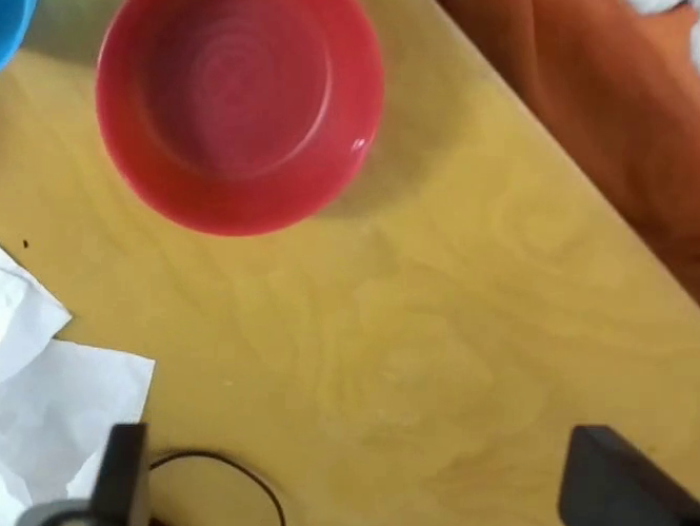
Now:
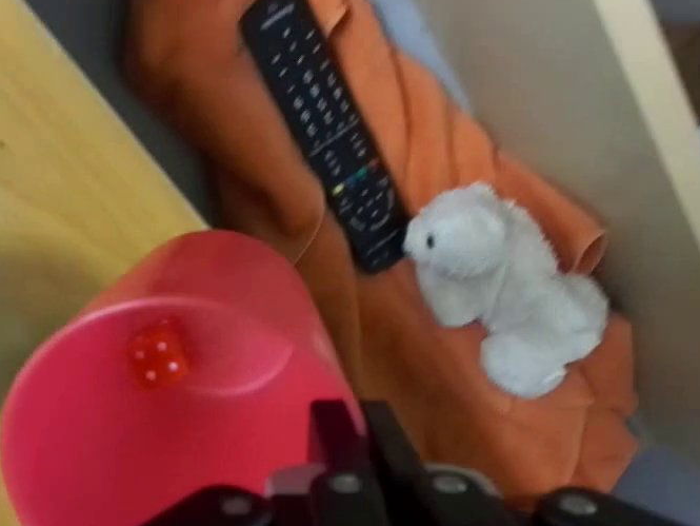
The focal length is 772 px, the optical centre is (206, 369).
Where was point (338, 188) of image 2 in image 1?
out of view
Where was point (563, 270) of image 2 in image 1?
out of view
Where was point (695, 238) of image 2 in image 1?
out of view
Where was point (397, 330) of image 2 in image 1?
[585, 26]
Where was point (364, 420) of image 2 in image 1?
on the gripper
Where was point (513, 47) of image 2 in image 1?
out of view
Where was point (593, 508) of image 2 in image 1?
on the gripper
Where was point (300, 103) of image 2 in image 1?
out of view
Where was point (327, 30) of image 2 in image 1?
out of view
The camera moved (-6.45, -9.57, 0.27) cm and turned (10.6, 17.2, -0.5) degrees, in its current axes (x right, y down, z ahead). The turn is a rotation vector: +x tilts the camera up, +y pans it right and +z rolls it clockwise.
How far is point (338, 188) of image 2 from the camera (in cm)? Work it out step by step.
Match in image 1: out of view, so can't triangulate
Depth ≈ 56.2 cm
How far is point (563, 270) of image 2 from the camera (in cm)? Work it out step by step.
Match in image 1: out of view, so can't triangulate
Depth ≈ 58.3 cm
